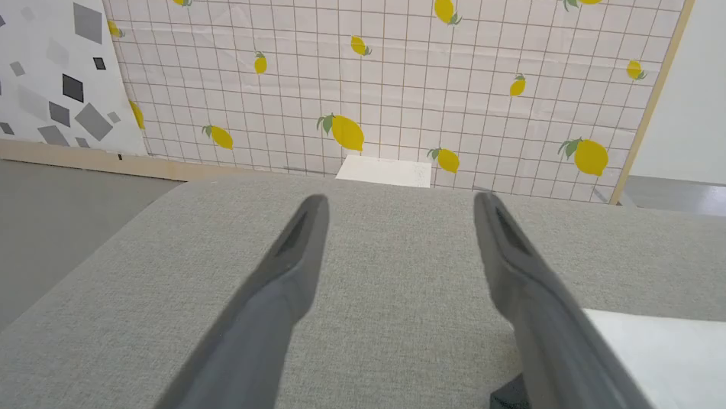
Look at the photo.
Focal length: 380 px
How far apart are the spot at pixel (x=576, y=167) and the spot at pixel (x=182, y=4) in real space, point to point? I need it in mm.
995
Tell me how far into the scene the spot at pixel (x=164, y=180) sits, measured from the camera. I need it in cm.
115.1
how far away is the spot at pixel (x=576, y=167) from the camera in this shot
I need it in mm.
878
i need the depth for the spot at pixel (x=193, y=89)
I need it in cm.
95.1
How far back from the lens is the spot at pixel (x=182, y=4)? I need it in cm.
83.4
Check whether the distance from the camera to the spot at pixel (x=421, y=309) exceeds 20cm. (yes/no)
yes
